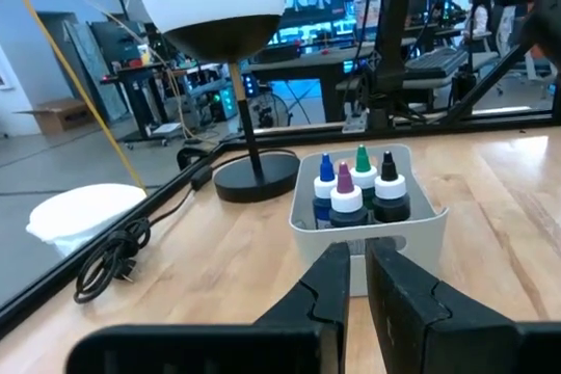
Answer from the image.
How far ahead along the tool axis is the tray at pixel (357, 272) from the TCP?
6.4 inches.
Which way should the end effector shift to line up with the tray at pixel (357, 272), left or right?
Right.
